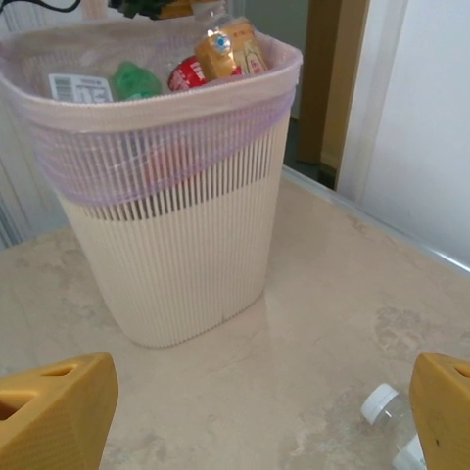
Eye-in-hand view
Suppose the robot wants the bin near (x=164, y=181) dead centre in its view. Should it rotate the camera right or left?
Left.
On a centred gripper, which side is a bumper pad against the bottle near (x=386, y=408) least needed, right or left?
Left.
